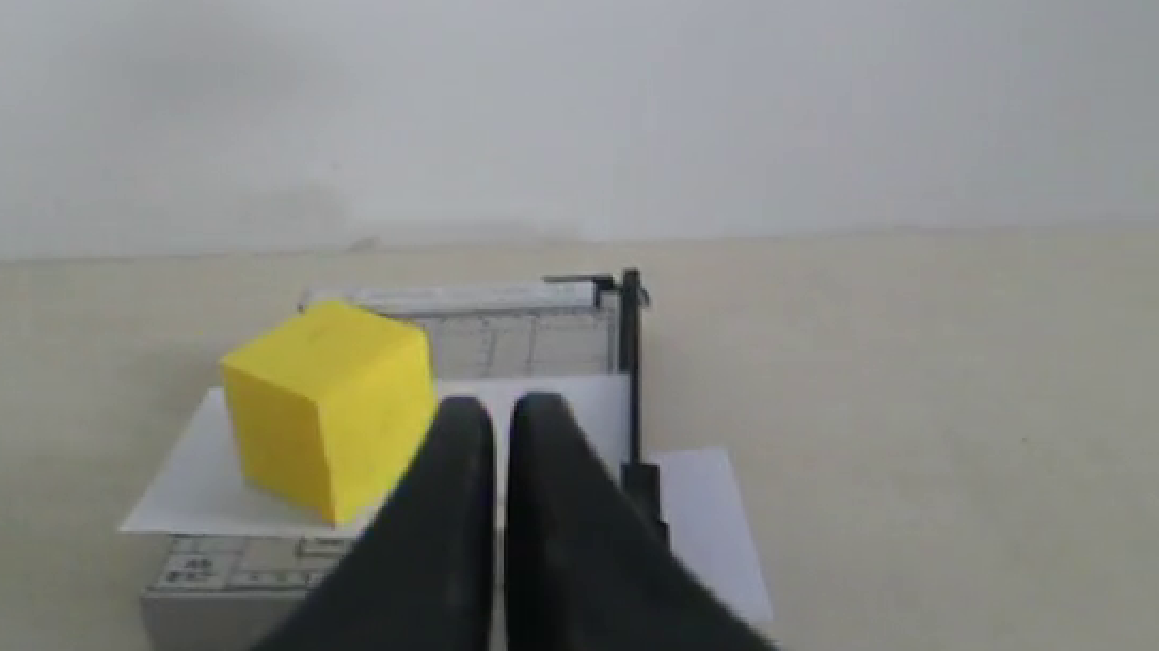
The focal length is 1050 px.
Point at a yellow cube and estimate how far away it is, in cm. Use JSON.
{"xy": [331, 402], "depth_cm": 40.2}
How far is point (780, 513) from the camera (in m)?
0.459
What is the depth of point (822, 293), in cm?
63.3
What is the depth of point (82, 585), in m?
0.463
